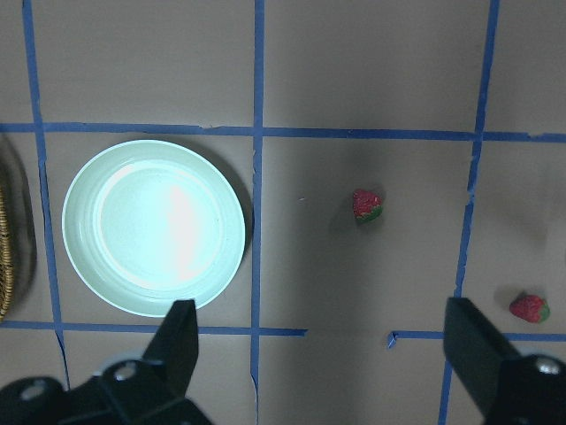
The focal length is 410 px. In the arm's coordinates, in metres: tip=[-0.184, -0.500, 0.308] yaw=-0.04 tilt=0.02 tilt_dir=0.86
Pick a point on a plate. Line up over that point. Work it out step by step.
Plate: at (154, 227)
Where the gripper would land: (302, 194)
Error right in the picture ~ -0.168 m
Error up in the picture ~ -0.035 m
Picture right, in the arm's axes = (cos(yaw), sin(yaw)) = (cos(-0.04), sin(-0.04)) = (0.999, -0.040)
Picture up, in the arm's axes = (-sin(yaw), cos(yaw)) = (0.040, 0.999)
Move = error right * picture right + error up * picture up = -0.168 * (0.999, -0.040) + (-0.035) * (0.040, 0.999) = (-0.169, -0.028) m
Goal = tip + move = (-0.184, -0.500) + (-0.169, -0.028) = (-0.353, -0.528) m
Distance to move = sqrt((-0.169)**2 + (-0.028)**2) = 0.171 m
Lined up before moving (within 0.02 m)? 0.171 >= 0.02, so no
